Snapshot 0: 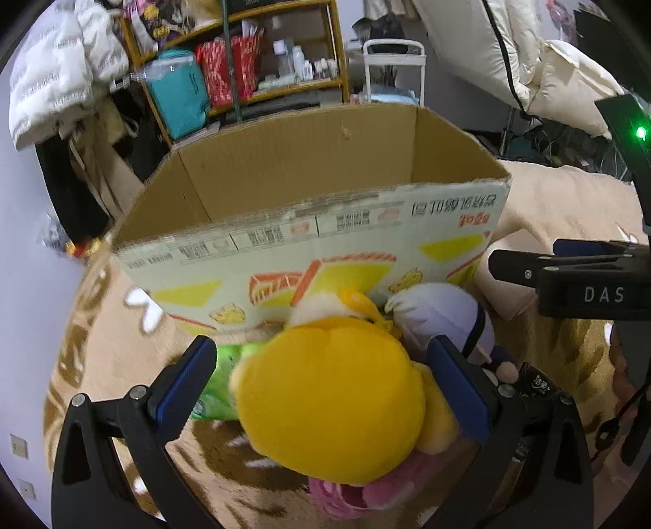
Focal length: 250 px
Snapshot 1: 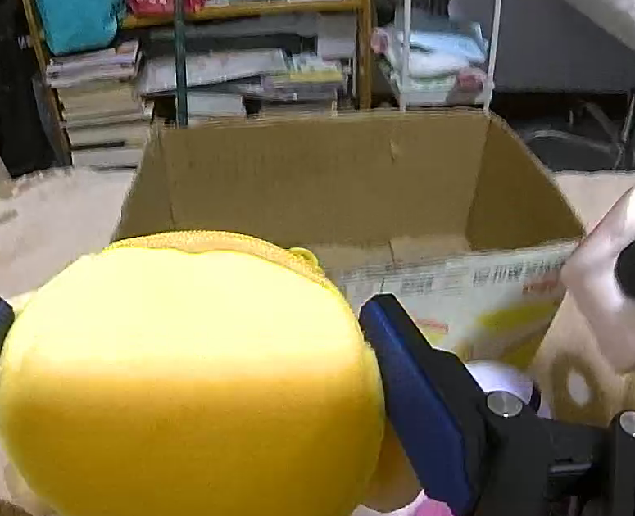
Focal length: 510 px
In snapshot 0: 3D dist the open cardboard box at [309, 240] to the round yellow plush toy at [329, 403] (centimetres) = 7.5
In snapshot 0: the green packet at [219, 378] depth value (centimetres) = 14.2
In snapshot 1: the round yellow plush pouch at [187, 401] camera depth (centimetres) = 9.1
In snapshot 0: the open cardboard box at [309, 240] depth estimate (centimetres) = 12.2
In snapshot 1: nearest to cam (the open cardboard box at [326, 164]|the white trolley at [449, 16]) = open cardboard box
